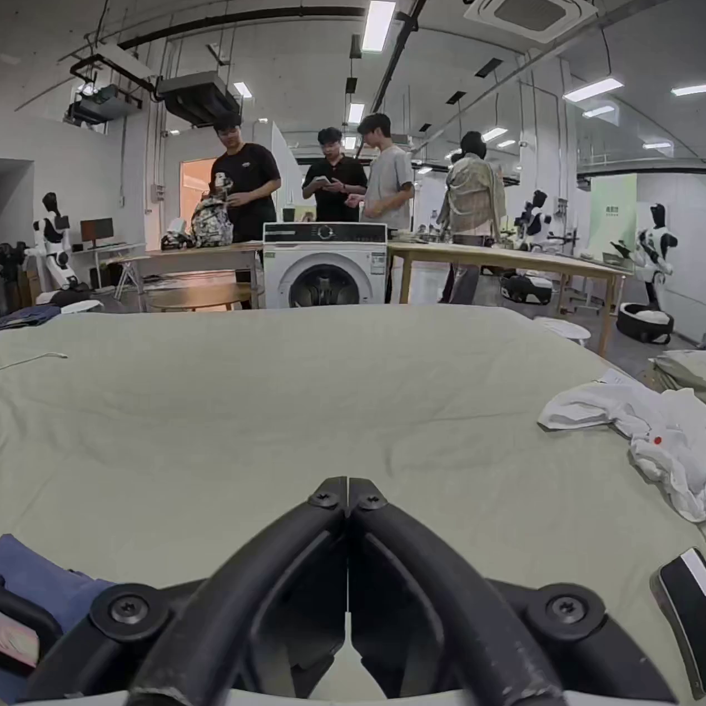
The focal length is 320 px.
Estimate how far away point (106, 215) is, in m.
4.54
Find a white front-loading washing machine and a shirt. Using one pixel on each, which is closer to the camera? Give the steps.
White front-loading washing machine: pixel (333, 263), depth ~ 145.7 cm
Shirt: pixel (389, 171), depth ~ 193.0 cm
Comparison: 145.7 < 193.0
Closer to the camera: white front-loading washing machine
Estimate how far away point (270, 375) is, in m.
0.54
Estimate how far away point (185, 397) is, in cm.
45.7
